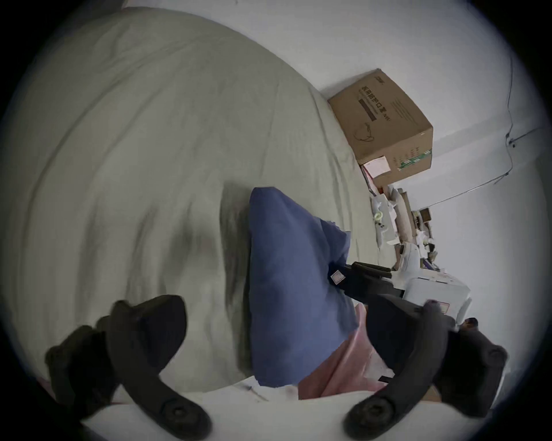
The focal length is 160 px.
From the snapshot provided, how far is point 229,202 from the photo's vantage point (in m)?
0.163

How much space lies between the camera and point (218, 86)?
20.2 cm

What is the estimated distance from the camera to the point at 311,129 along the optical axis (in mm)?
409

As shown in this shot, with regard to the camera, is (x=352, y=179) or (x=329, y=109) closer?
(x=352, y=179)

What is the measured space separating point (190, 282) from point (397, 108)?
1101 mm

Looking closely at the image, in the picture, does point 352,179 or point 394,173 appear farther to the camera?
point 394,173

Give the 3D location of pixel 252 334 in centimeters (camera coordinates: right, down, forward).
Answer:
(-2.3, 10.8, 13.1)

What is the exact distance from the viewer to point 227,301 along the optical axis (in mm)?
130

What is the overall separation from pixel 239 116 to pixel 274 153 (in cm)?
8.2

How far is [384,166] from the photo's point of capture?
815mm

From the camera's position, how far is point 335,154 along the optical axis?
482 millimetres

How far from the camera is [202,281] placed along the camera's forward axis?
121 mm

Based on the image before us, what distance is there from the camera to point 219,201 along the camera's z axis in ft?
0.508

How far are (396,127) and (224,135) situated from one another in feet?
2.951

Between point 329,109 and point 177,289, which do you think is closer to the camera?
point 177,289

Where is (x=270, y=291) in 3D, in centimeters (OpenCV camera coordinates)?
(-0.5, 6.3, 13.7)

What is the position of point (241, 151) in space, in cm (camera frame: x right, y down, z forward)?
(-4.5, -9.0, 19.5)

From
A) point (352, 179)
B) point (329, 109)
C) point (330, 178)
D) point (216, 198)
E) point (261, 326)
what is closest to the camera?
point (261, 326)

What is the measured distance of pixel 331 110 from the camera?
0.830m

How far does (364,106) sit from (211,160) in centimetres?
104.7

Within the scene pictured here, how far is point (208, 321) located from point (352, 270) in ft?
0.648

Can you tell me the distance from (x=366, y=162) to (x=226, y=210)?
890 millimetres

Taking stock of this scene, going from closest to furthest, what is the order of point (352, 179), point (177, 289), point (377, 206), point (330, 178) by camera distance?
point (177, 289) → point (330, 178) → point (352, 179) → point (377, 206)
